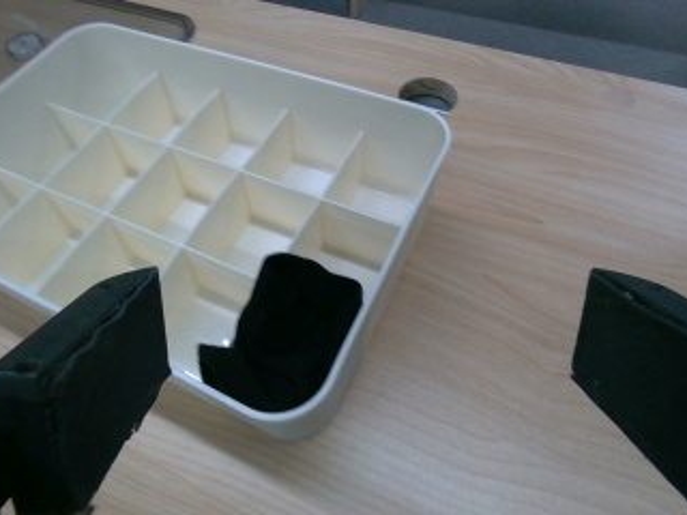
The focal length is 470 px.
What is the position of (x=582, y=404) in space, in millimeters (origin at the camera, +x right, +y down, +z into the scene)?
(130, 80, 257)

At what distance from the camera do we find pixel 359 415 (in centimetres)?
25.7

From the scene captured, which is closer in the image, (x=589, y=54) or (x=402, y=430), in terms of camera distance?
(x=402, y=430)

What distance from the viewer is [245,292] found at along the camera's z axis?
10.67 inches

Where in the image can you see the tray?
(327, 256)

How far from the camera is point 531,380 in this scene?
0.867 feet

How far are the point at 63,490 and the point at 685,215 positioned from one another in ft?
1.246

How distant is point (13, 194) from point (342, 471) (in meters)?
0.296

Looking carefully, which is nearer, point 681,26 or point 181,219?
point 181,219

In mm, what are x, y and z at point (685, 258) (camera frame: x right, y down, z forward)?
(219, 1, 304)

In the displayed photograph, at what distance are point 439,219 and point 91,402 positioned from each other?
0.284m

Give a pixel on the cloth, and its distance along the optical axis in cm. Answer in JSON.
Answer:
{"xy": [288, 331], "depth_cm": 22.4}

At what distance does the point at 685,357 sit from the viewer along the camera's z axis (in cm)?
6.9

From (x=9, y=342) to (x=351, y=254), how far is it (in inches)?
8.82

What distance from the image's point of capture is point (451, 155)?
1.179ft

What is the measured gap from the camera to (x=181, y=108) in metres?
0.369

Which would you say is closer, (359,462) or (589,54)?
(359,462)

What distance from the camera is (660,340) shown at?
0.241ft

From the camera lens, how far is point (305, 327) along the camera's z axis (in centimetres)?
22.6
